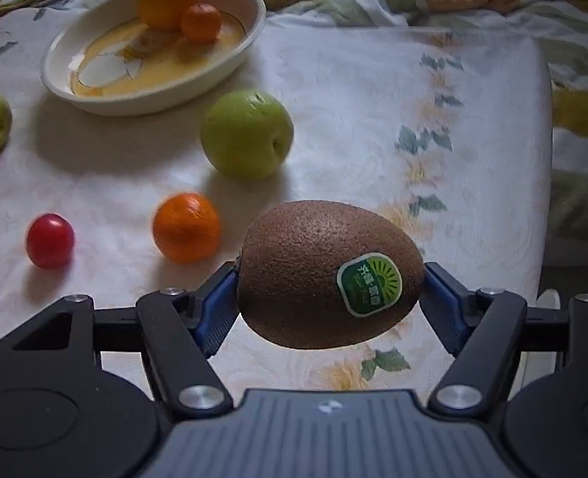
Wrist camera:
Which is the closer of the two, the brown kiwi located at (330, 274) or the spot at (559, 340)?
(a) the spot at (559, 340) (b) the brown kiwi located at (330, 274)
(a)
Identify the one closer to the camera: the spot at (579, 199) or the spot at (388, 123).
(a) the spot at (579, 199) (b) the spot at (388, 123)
(b)
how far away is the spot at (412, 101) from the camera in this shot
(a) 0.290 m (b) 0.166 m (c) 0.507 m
(a)
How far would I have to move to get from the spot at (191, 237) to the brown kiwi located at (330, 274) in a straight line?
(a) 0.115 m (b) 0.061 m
(a)
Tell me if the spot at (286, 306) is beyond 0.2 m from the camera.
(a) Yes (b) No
(b)
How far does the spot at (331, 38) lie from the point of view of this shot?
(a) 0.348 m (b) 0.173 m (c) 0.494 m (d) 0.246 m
(a)
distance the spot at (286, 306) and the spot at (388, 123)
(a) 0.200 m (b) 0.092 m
(a)
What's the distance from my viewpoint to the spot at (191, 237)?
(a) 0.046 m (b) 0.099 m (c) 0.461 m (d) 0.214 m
(d)
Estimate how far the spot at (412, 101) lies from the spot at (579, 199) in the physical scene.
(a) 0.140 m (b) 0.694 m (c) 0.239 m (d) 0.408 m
(c)
